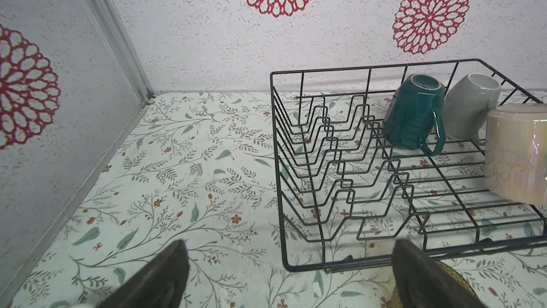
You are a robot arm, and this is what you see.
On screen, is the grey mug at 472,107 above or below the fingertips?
above
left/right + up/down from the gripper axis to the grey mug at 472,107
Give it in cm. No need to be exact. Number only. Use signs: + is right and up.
(31, -5)
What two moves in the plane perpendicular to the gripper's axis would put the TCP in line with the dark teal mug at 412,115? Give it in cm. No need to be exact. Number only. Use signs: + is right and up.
(20, -6)
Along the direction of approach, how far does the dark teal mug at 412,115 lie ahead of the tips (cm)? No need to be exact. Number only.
27
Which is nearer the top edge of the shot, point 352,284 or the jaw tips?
the jaw tips
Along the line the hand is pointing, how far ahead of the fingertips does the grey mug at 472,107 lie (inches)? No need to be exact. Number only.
11
